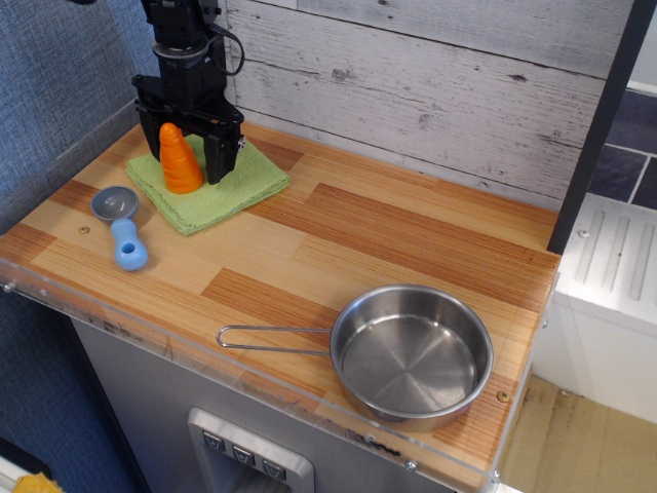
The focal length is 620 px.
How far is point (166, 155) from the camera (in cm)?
53.0
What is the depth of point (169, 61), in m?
0.435
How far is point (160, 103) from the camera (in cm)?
50.2
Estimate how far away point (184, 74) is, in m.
0.448
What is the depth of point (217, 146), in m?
0.474
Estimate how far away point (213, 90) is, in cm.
48.2
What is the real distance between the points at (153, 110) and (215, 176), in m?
0.071
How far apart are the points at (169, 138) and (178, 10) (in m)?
0.130
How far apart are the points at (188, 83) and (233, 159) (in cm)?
7.9
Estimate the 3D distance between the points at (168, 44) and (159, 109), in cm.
7.3
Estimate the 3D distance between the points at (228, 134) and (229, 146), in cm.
1.0
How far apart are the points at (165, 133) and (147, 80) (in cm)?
4.5
